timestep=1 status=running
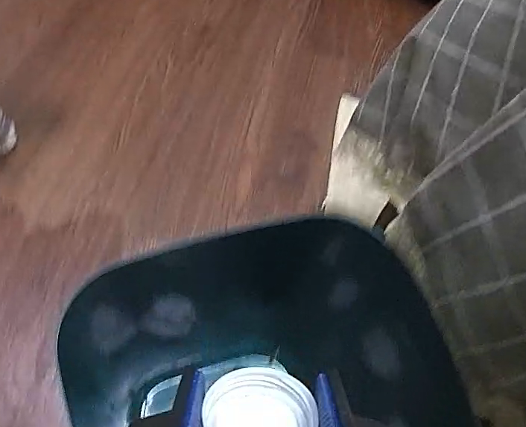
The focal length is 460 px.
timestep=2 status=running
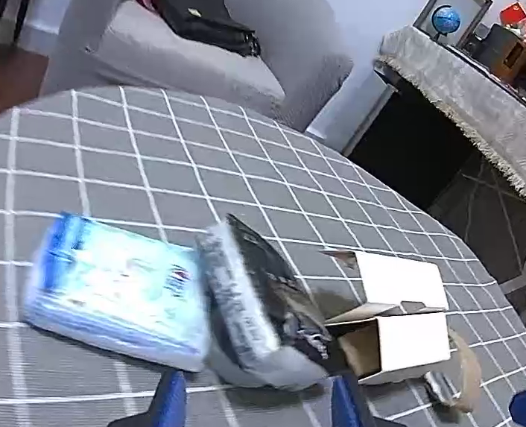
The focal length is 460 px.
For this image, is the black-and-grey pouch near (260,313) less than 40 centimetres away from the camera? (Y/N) Y.
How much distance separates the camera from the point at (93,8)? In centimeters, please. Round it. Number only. 90
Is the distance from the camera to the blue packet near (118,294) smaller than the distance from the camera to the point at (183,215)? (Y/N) Y.
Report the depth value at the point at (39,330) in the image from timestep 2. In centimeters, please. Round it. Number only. 15
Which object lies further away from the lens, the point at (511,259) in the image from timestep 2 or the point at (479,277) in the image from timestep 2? point at (511,259) in the image from timestep 2
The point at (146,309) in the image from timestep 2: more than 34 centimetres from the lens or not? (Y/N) N.
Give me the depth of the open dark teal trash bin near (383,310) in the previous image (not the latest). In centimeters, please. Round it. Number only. 32
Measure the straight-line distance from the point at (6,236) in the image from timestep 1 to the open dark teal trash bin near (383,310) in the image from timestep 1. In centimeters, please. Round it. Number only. 49
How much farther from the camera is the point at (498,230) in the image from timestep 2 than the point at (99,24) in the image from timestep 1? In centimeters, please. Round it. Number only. 68
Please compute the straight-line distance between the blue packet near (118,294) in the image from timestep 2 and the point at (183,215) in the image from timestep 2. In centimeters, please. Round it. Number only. 10
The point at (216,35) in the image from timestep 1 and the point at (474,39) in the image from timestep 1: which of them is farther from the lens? point at (216,35) in the image from timestep 1
